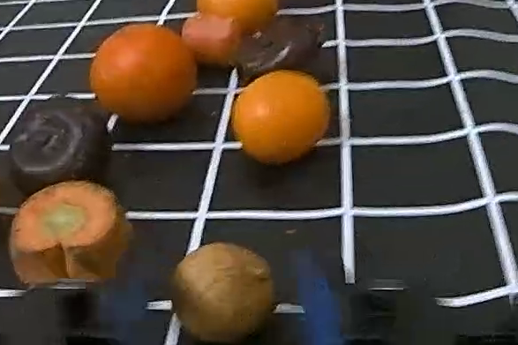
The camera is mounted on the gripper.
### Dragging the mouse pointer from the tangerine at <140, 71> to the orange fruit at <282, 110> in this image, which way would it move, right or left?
right

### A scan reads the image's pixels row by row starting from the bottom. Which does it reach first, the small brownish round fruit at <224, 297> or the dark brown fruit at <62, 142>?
the small brownish round fruit

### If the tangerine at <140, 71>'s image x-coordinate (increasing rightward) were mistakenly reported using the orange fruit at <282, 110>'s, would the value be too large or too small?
too large

